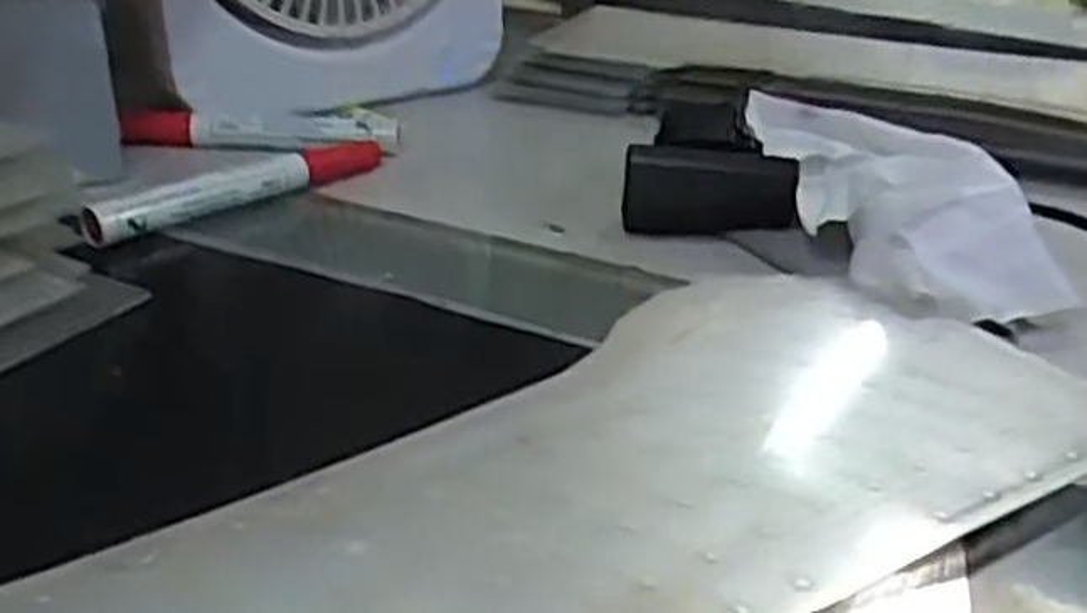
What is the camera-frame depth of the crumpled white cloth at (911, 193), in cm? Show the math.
Edges: (748, 93), (1076, 303)
Physical span parallel to the image plane ≈ 15.5 cm
Span in pixels = √((1076 - 748)² + (303 - 93)²) = 389 px
Focal length ≈ 1140 px
Distance = focal length · physical span / span in pixels = 1140 · 15.5 / 389 = 45.4 cm
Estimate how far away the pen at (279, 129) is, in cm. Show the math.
Edges: (120, 129), (398, 129)
Physical span parallel to the image plane ≈ 13.1 cm
Span in pixels = 398 - 120 = 278 px
Distance = focal length · physical span / span in pixels = 1140 · 13.1 / 278 = 53.7 cm
